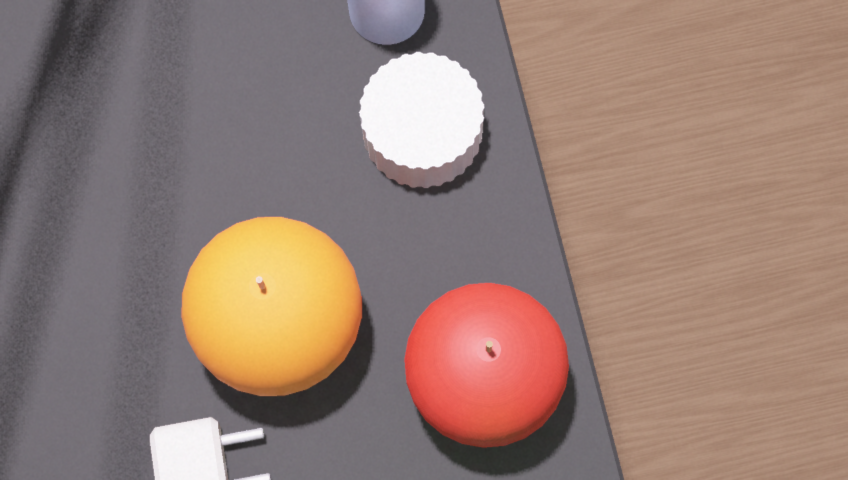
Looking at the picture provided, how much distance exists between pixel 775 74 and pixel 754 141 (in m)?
0.07

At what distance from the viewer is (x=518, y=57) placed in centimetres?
141.9

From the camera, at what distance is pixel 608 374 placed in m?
1.33

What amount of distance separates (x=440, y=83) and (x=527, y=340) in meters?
0.13

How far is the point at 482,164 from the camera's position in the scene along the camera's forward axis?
640mm

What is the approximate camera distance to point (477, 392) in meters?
0.56

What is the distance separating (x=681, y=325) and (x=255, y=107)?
2.545ft

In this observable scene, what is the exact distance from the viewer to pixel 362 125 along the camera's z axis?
2.025ft

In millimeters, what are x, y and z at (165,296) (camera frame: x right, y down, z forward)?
(-111, 24, 625)

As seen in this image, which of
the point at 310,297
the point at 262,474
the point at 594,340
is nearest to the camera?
the point at 310,297

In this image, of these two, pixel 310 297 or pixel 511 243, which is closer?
pixel 310 297

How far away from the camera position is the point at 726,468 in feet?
4.29

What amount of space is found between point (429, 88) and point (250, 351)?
143mm

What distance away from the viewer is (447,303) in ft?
1.88

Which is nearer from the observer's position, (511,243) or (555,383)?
(555,383)

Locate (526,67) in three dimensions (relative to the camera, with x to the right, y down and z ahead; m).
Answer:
(0.100, -0.168, 1.416)

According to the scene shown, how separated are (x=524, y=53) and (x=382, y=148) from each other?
827 millimetres

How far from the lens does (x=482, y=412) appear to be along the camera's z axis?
21.92 inches

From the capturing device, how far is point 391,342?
0.62 meters

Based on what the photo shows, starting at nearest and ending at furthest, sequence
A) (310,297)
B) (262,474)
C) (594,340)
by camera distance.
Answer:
(310,297), (262,474), (594,340)

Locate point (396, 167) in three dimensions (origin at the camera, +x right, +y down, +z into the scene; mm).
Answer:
(-12, -31, 618)

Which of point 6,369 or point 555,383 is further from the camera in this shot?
point 6,369

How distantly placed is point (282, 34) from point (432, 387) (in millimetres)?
190
